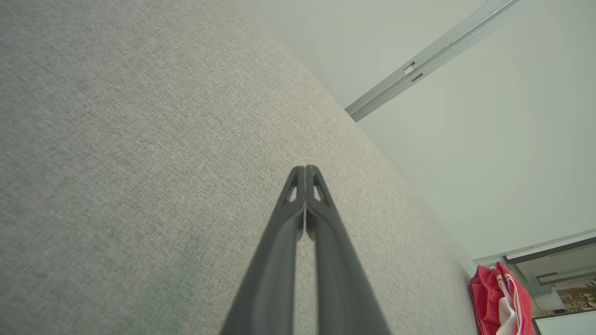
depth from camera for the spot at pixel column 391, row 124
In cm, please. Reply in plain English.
Approximately 78.1 centimetres.
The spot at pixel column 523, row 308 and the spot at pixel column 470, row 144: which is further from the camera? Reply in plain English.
That's the spot at pixel column 470, row 144.
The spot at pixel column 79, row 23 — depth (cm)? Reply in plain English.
It's about 14.9 centimetres away.
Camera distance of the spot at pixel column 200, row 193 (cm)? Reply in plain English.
Its depth is about 15.5 centimetres.
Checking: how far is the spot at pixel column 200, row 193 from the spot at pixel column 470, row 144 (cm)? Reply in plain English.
About 88.9 centimetres, straight-line.
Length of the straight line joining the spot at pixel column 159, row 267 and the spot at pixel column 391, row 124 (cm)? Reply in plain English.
78.7 centimetres
